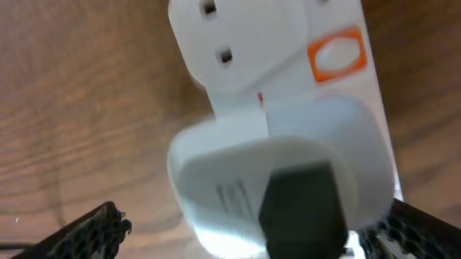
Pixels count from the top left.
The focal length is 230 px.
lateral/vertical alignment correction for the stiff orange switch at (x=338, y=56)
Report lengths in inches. right 1.6, up 2.4
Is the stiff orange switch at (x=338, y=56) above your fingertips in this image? yes
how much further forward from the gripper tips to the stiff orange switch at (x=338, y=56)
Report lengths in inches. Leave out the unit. 0.7
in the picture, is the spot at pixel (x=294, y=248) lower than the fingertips yes
